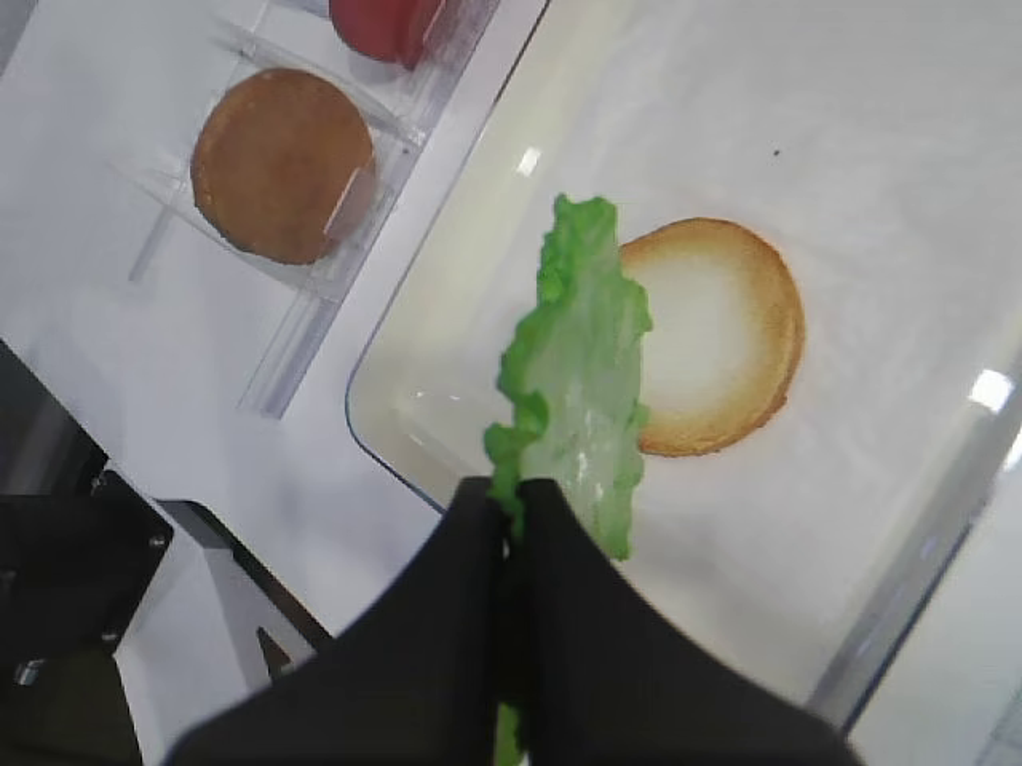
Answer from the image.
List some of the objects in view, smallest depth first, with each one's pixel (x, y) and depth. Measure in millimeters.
round bread slice: [722, 351], 299 mm
white tray: [874, 144], 303 mm
round bread slice: [273, 161], 371 mm
clear plastic holder: [401, 122], 427 mm

